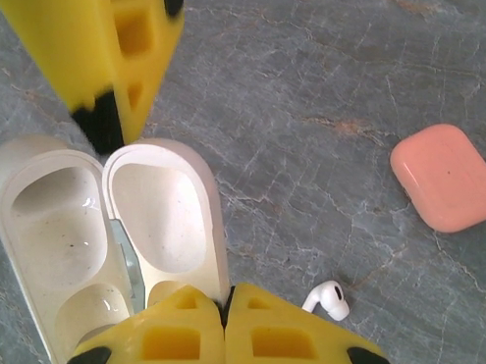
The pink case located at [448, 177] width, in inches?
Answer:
Probably around 1.7 inches.
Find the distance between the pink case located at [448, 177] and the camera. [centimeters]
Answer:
Somewhere near 21.2 centimeters.
